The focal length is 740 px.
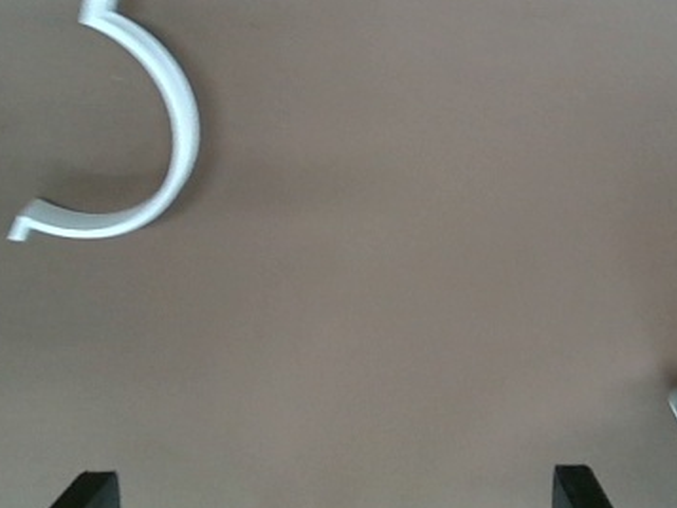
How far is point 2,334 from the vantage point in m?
0.596

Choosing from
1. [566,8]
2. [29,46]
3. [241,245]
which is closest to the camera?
[566,8]

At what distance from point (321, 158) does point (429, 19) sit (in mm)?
119

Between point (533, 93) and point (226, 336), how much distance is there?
294 mm

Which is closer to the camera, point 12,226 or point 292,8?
point 292,8

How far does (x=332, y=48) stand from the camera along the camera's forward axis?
472mm

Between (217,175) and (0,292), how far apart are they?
0.656ft

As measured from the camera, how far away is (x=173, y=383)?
60.7cm

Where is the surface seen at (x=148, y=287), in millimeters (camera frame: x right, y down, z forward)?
(-142, 24, 566)

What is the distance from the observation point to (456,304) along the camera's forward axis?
0.554 meters

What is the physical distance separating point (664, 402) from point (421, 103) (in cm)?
31.8

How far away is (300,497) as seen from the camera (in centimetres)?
65.5

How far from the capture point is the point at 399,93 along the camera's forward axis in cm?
48.3

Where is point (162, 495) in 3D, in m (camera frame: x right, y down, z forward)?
(-0.152, 0.210, 0.664)

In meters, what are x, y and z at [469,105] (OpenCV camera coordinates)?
(0.088, -0.100, 0.482)

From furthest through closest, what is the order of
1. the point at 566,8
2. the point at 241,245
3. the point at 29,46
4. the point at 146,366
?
the point at 146,366, the point at 241,245, the point at 29,46, the point at 566,8

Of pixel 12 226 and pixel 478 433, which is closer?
pixel 12 226

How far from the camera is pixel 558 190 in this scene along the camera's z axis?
50.6cm

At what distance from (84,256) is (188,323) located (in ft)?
0.300

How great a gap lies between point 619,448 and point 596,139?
0.274 meters

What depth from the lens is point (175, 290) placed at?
22.26 inches

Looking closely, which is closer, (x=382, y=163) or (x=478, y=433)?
(x=382, y=163)

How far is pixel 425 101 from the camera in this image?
48.4 centimetres
